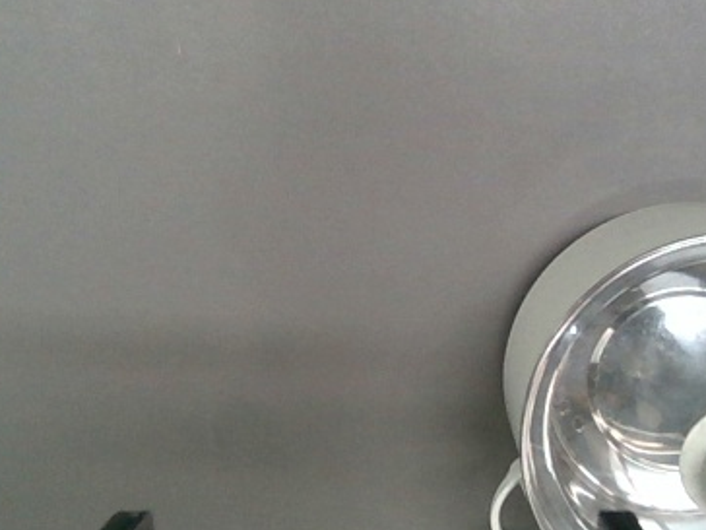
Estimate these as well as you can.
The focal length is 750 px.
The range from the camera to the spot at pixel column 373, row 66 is 21.1 inches.
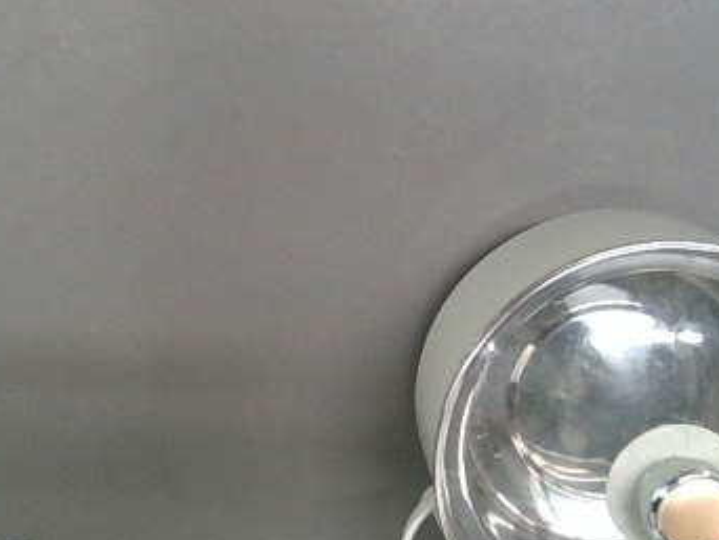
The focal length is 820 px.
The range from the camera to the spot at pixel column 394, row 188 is 21.7 inches.
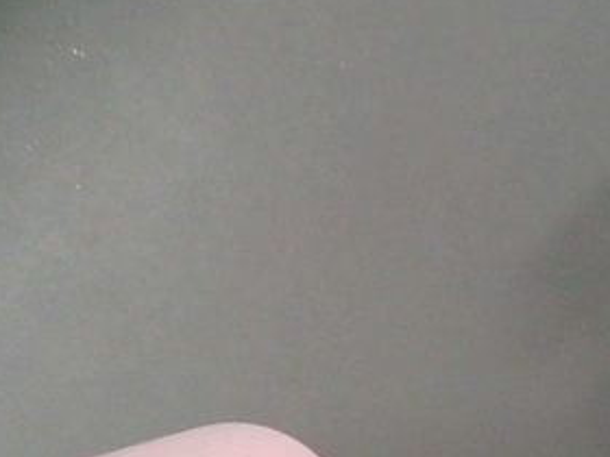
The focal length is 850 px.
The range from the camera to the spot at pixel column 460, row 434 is 21.6 inches.
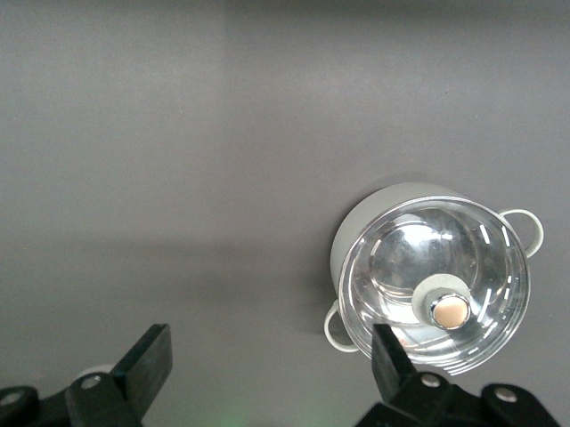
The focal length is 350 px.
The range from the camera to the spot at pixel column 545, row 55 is 19.5 inches.
